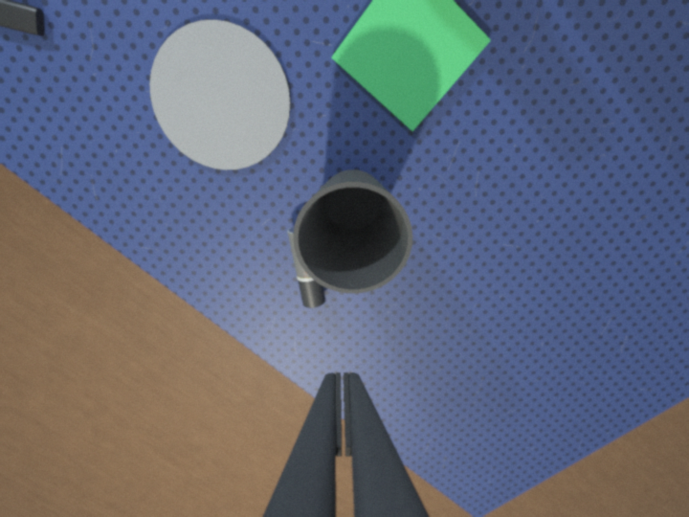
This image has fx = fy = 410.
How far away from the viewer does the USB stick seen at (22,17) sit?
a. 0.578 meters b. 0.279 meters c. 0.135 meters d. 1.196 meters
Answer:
b
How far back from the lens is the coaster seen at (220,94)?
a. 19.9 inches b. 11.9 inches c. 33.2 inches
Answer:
b
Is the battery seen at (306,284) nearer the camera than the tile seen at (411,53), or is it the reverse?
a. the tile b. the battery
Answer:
a
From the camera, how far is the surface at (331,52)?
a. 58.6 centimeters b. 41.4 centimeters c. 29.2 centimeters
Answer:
c
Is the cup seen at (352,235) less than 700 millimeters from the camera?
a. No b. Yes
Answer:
b
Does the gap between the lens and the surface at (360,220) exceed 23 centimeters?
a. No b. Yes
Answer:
b
